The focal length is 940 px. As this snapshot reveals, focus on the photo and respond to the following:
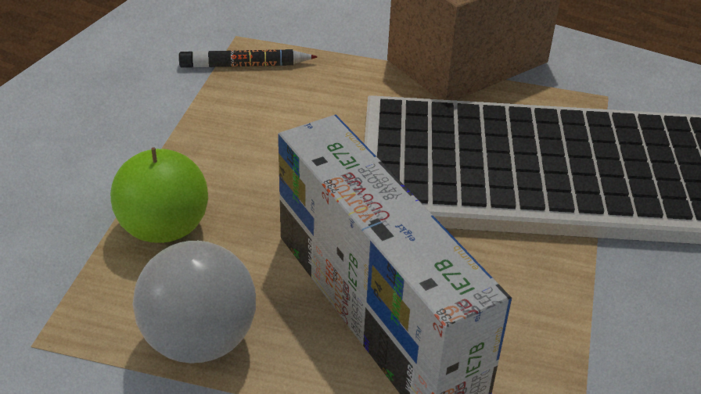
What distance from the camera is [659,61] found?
2.546 feet

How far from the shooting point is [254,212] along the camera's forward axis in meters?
0.620

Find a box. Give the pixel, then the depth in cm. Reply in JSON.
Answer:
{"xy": [388, 264], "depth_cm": 47.0}

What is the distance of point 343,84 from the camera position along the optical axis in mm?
736

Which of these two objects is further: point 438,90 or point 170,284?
point 438,90

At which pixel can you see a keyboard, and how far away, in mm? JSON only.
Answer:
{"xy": [544, 166], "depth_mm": 638}

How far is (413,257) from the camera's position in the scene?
471 mm

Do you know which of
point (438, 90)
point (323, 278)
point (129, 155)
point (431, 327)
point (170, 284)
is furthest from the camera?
point (438, 90)

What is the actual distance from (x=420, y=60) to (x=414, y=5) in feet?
0.143

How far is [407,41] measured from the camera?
2.392 feet

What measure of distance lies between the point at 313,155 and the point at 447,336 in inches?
5.57

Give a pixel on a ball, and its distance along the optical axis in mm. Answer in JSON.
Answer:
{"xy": [194, 302], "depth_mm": 481}

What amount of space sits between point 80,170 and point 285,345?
0.700ft

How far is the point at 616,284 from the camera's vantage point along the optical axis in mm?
581

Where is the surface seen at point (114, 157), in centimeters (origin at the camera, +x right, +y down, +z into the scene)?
(-16.6, -2.8, 66.0)

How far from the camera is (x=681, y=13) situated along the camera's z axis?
2099 mm

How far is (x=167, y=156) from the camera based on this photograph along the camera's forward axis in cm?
57.5

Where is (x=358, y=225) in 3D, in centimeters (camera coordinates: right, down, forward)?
(0.4, 1.5, 48.8)

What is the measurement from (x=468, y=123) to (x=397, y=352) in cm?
23.0

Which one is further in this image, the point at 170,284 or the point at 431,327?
the point at 170,284

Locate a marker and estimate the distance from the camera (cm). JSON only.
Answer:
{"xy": [242, 58], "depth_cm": 74.1}
